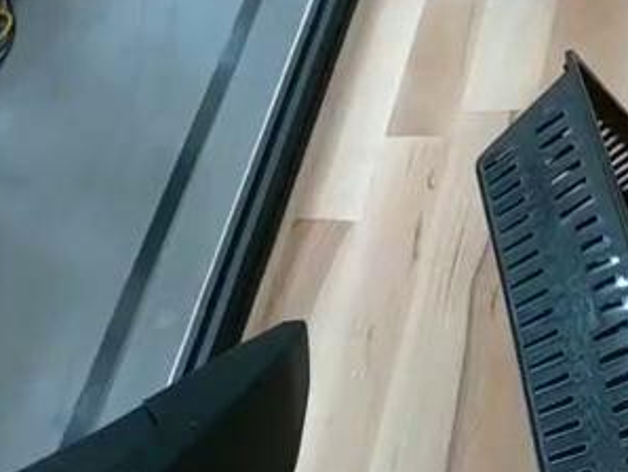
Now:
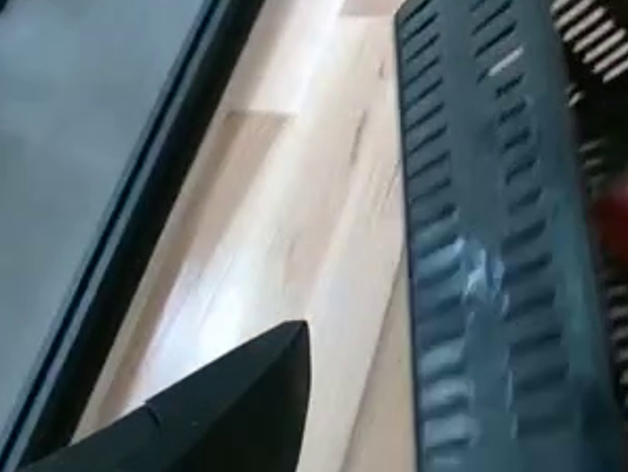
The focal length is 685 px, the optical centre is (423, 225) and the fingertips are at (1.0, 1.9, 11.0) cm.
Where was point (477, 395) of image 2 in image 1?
[592, 440]
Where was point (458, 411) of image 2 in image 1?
[579, 453]
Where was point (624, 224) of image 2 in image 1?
out of view
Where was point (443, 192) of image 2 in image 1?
[542, 299]
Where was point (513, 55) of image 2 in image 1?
[587, 202]
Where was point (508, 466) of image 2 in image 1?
out of view
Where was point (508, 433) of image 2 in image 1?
[621, 465]
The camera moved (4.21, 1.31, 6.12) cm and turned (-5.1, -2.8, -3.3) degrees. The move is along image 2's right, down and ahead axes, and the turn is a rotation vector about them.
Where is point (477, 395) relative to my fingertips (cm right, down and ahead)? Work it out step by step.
Match in image 1: (592, 440)
Lens distortion: small
With the camera's turn undone = (592, 440) rotated by (5.1, 2.8, 3.3) degrees = (613, 387)
Disparity in x = 613 − 477 = 136 px
Pixels from centre = 613 − 423 = 190 px
Depth = (focal length × move right − pixels from centre × move ahead) ÷ disparity = (685 × 4.21 − 190 × 6.12) ÷ 136 = (2883.85 − 1162.8) ÷ 136 = 1721.05 ÷ 136 = 12.7 cm
Right of the camera = (x − centre x) × depth ÷ focal length = (477 − 423) × 12.7 ÷ 685 = 1.0 cm
Down from the camera = (y − centre y) × depth ÷ focal length = (395 − 225) × 12.7 ÷ 685 = 3.2 cm
From the fingertips = (right, down, depth) − fingertips = (1.0, 3.2, 12.7) − (1.0, 1.9, 11.0) = (0.0, 1.3, 1.7) cm
Is that point where the fingertips would close? maybe
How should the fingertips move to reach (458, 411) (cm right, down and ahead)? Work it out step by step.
Match in image 1: (579, 453)
Lens distortion: small
With the camera's turn undone = (579, 453) rotated by (5.1, 2.8, 3.3) degrees = (599, 399)
Disparity in x = 599 − 458 = 141 px
Pixels from centre = 599 − 423 = 176 px
Depth = (focal length × move right − pixels from centre × move ahead) ÷ disparity = (685 × 4.21 − 176 × 6.12) ÷ 141 = (2883.85 − 1077.12) ÷ 141 = 1806.73 ÷ 141 = 12.8 cm
Right of the camera = (x − centre x) × depth ÷ focal length = (458 − 423) × 12.8 ÷ 685 = 0.7 cm
Down from the camera = (y − centre y) × depth ÷ focal length = (411 − 225) × 12.8 ÷ 685 = 3.5 cm
From the fingertips = (right, down, depth) − fingertips = (0.7, 3.5, 12.8) − (1.0, 1.9, 11.0) = (-0.3, 1.6, 1.8) cm
Is that point where the fingertips would close? no
